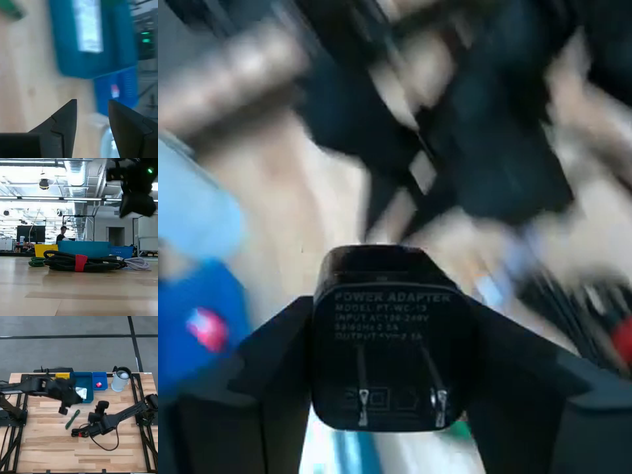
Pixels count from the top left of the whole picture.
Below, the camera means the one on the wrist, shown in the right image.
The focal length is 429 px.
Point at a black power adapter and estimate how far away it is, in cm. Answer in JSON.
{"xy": [382, 354], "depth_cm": 8.3}
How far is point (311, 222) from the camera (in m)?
0.524
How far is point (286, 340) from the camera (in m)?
0.079
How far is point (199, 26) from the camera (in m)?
2.291
